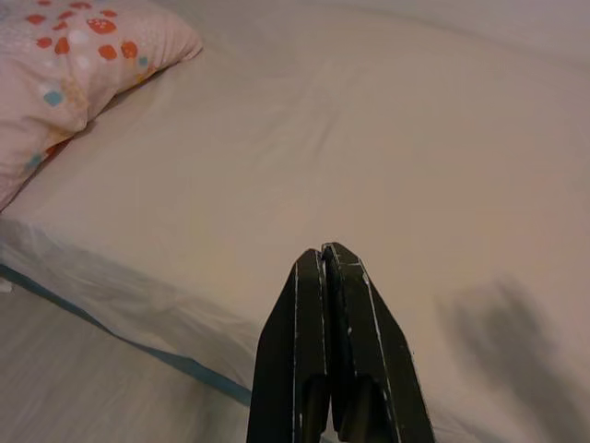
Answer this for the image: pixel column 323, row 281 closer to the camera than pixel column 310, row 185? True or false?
true
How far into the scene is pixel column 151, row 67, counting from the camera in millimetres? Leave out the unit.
688
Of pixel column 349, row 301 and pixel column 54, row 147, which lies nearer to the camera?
pixel column 349, row 301
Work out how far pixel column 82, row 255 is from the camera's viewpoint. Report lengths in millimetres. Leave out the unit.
480
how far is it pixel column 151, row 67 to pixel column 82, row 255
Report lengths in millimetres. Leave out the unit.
384
